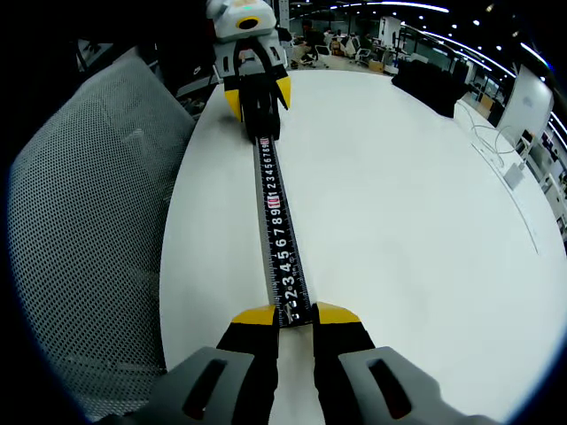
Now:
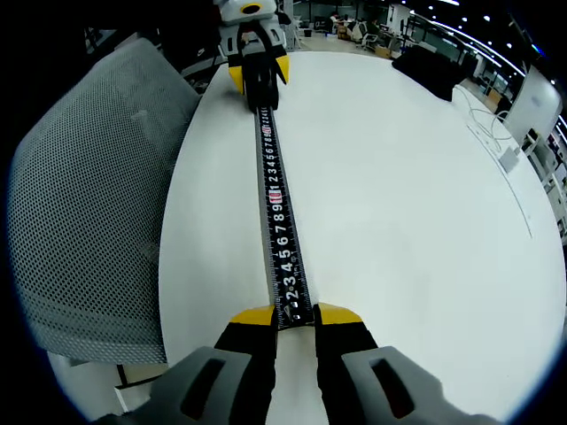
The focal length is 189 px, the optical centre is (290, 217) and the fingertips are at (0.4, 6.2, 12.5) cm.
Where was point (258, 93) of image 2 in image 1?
[257, 121]
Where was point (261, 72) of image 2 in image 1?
[261, 97]
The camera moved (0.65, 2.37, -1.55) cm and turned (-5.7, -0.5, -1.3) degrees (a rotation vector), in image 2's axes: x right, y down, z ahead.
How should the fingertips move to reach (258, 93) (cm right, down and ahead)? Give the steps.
Same point in image 1: (257, 121)
Lens distortion: too large to triangulate
Estimated depth ≈ 21.0 cm
Right of the camera ≈ -4.4 cm
Down from the camera ≈ -16.6 cm
Offset = (right, down, depth) − fingertips = (-4.4, -16.6, 21.0) − (0.4, 6.2, 12.5) = (-4.8, -22.8, 8.5) cm
Between the fingers? no
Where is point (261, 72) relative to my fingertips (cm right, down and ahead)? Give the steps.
Same point in image 1: (261, 97)
Lens distortion: too large to triangulate
Estimated depth ≈ 19.0 cm
Right of the camera ≈ -3.8 cm
Down from the camera ≈ -19.0 cm
Offset = (right, down, depth) − fingertips = (-3.8, -19.0, 19.0) − (0.4, 6.2, 12.5) = (-4.2, -25.2, 6.5) cm
Between the fingers? no
